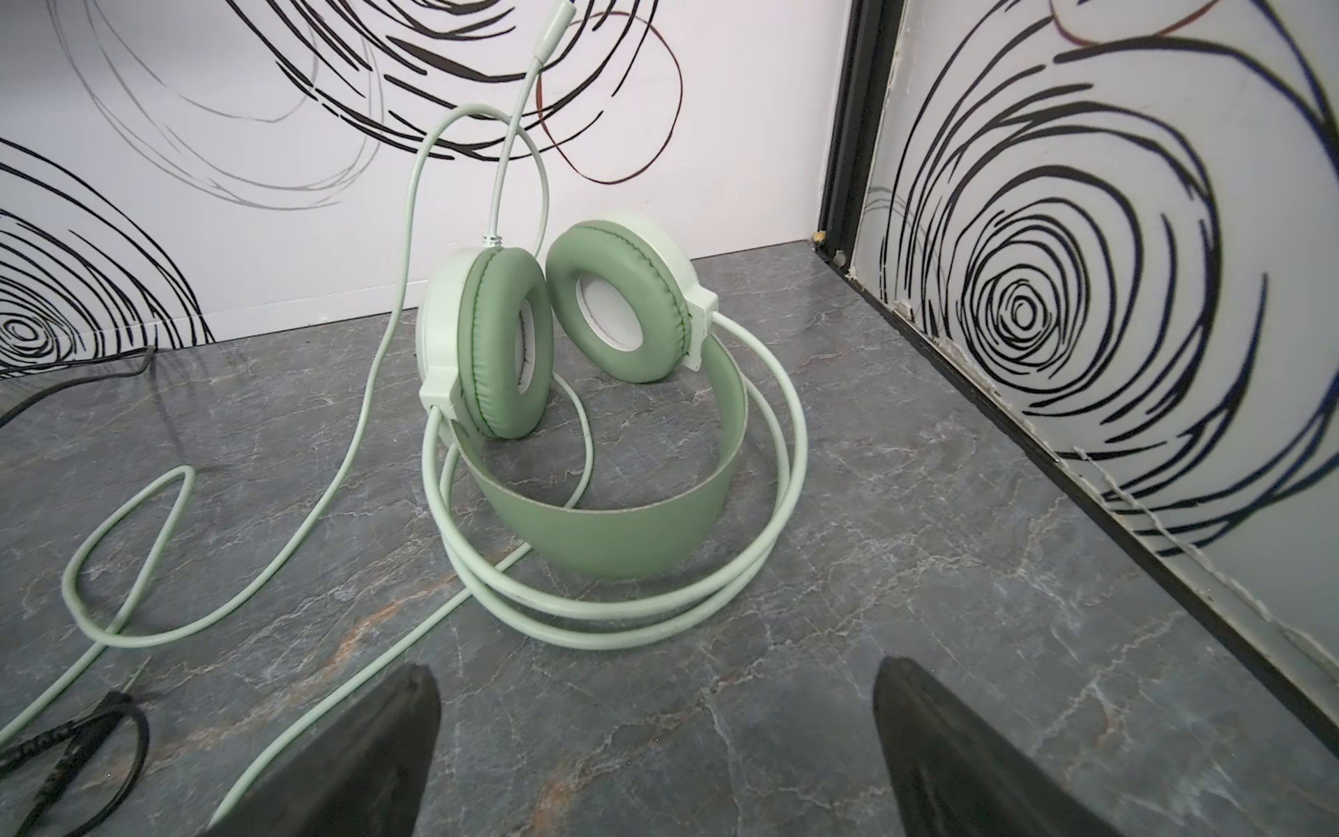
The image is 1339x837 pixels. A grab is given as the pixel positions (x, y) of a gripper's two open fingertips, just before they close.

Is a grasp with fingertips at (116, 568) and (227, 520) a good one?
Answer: Yes

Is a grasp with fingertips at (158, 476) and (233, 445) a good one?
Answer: No

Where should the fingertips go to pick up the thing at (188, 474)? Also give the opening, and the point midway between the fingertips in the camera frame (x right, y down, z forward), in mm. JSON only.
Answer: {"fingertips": [[158, 520], [218, 494]], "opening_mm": 29, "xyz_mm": [-265, 49, 266]}

